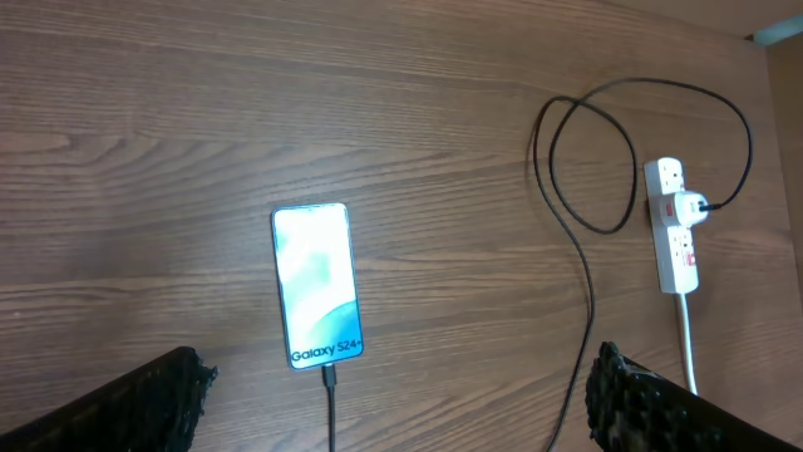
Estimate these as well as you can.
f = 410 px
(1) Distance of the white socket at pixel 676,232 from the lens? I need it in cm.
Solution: around 61.2 centimetres
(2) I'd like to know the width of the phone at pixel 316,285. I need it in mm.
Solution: around 74 millimetres
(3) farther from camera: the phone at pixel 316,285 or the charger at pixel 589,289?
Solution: the charger
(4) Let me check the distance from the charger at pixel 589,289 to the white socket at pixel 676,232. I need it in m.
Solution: around 0.181 metres
